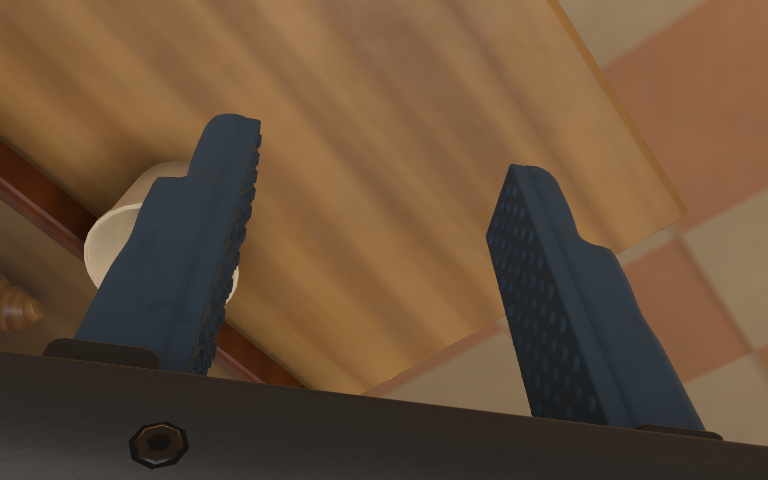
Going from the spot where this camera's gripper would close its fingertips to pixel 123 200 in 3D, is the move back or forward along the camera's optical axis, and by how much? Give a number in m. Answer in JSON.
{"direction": "forward", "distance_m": 0.314}

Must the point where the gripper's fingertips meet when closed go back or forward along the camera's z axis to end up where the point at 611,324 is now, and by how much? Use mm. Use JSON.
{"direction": "back", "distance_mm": 46}

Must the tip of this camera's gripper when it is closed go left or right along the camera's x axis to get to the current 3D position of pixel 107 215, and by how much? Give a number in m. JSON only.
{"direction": "left", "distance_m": 0.179}

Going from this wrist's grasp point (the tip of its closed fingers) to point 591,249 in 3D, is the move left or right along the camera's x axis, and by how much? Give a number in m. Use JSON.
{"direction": "right", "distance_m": 0.038}

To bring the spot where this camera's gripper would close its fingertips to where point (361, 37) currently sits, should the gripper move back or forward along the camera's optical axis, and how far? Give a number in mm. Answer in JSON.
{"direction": "forward", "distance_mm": 308}

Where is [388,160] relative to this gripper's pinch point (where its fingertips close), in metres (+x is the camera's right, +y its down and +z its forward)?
(0.004, -0.046, 0.362)

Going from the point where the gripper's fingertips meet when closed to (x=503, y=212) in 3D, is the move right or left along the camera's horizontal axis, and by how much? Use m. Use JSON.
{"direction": "right", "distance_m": 0.026}

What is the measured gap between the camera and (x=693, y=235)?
1.54 m

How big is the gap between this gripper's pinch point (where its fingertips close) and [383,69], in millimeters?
337

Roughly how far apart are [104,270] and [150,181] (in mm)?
72

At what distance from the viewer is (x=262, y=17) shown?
17.77 inches

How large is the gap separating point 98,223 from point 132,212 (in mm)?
78

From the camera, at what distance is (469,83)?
1.574 feet

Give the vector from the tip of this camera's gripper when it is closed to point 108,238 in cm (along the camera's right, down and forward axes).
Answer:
(-19.6, 1.2, 34.4)

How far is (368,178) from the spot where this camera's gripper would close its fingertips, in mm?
373

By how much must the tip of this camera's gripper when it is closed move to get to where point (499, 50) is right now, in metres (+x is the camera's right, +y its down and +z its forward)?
(0.079, -0.115, 0.314)

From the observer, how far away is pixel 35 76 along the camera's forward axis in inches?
18.62

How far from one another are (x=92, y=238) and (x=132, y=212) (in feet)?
0.24

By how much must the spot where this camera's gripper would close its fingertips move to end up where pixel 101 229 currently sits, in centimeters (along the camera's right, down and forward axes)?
(-19.3, 0.6, 32.3)

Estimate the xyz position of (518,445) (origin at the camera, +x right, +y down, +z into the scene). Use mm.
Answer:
(13, 20, 66)
